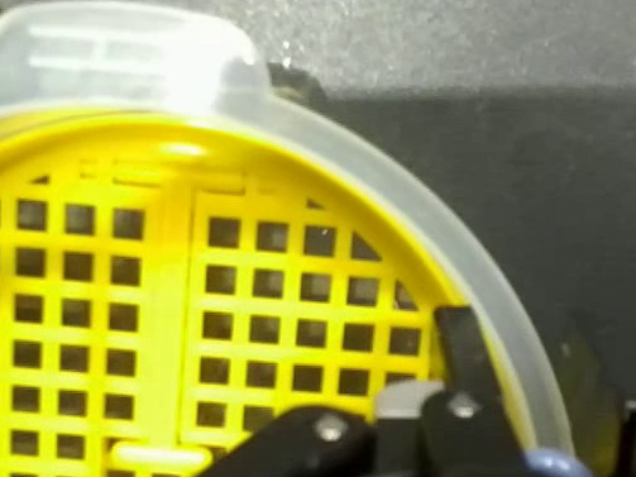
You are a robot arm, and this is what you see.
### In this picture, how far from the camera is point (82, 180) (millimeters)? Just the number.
169

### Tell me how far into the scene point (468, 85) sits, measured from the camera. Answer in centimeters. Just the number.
22.7

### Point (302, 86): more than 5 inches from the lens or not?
Yes.

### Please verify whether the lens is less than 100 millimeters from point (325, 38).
No.

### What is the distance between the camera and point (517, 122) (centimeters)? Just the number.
22.7

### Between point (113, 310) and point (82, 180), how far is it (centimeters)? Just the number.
2.4

